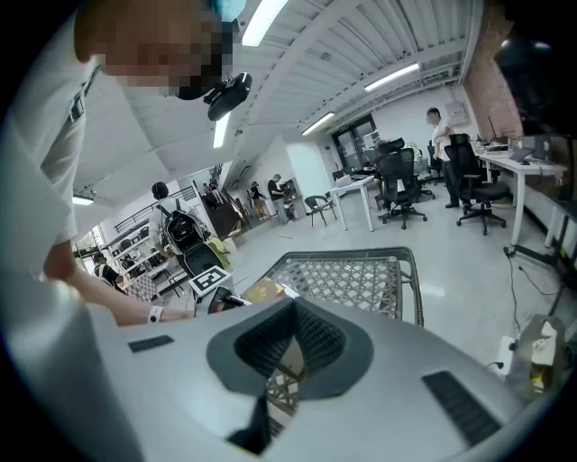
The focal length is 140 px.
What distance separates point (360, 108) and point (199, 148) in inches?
191.21

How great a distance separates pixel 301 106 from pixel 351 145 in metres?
2.62

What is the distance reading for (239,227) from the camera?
397.6 cm

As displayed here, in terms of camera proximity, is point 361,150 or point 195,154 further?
point 361,150

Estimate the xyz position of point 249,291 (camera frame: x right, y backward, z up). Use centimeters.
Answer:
(-16.6, -47.1, -23.7)

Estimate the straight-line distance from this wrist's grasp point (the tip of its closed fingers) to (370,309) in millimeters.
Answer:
325

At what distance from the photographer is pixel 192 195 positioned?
658.1 centimetres

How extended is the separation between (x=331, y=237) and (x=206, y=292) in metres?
2.22

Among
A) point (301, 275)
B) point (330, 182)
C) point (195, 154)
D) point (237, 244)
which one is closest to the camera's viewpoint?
point (301, 275)

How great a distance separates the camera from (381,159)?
1488 millimetres

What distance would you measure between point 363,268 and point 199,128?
3440 mm

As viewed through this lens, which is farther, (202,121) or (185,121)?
(202,121)

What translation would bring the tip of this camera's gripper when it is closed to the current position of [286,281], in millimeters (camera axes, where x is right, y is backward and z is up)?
(-24, -455, -171)

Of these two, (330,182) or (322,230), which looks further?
(330,182)

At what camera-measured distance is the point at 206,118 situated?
1870 millimetres

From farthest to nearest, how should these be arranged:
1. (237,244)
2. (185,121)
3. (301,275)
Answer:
(237,244)
(185,121)
(301,275)

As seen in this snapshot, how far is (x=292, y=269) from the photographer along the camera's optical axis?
24.70 inches

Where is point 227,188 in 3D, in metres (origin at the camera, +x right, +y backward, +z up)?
(-2.841, -5.401, 1.761)

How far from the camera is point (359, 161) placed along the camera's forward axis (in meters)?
4.51

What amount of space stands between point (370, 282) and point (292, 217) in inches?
160.15

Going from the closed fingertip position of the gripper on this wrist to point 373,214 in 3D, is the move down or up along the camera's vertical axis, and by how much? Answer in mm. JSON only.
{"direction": "up", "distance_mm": 340}

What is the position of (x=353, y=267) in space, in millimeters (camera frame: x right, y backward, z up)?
(227, -477, -146)

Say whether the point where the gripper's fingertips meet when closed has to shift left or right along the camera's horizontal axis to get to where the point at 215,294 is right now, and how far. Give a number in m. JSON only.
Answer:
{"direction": "left", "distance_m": 0.115}

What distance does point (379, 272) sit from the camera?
1.311 feet

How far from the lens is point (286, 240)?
2942 millimetres

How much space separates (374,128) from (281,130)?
3164 millimetres

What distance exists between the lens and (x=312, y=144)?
4.37m
